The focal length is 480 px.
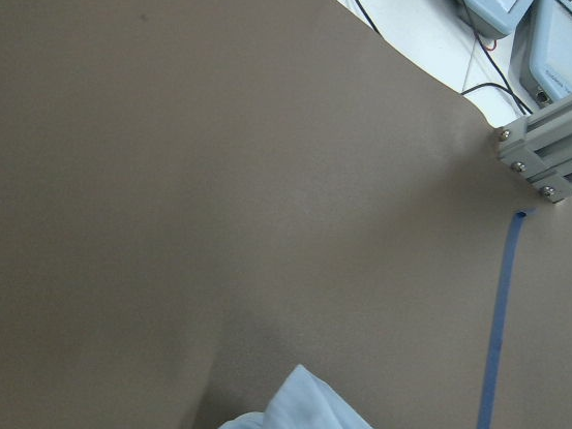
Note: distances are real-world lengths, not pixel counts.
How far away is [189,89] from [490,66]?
19.08 inches

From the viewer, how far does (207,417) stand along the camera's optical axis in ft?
0.669

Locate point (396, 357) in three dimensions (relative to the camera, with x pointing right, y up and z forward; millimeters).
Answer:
(60, -77, 261)

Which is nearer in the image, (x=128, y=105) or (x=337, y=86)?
(x=128, y=105)

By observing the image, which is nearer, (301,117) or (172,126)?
(172,126)

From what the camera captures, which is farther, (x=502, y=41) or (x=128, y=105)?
(x=502, y=41)

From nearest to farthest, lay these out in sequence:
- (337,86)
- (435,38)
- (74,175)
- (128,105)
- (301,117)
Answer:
(74,175), (128,105), (301,117), (337,86), (435,38)

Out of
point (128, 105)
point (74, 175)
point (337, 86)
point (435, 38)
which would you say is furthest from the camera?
point (435, 38)

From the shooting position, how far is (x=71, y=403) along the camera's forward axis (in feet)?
0.594

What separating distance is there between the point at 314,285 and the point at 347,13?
200mm

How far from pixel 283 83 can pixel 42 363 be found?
0.194m

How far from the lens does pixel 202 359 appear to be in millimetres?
210

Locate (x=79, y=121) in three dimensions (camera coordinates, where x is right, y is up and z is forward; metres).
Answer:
(-0.095, 0.043, 0.218)

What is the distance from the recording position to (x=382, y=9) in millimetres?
538

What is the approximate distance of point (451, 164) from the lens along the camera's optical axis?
339mm

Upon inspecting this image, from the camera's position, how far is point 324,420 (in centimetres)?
17.2

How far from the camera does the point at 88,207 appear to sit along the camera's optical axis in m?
0.208

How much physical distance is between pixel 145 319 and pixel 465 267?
206mm

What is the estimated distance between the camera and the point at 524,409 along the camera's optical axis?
0.297 m

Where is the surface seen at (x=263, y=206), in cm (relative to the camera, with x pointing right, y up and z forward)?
(-1.2, 0.4, 25.2)

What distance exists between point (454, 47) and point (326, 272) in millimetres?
440

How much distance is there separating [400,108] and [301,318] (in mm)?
171

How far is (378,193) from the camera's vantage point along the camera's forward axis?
0.968ft
